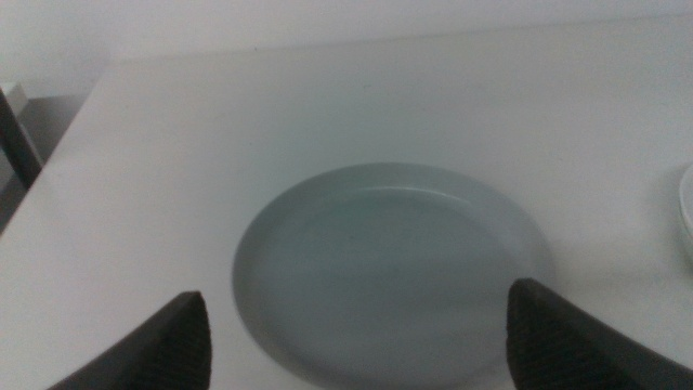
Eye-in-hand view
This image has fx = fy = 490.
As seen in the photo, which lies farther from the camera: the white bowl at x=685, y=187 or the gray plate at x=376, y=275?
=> The white bowl is further away.
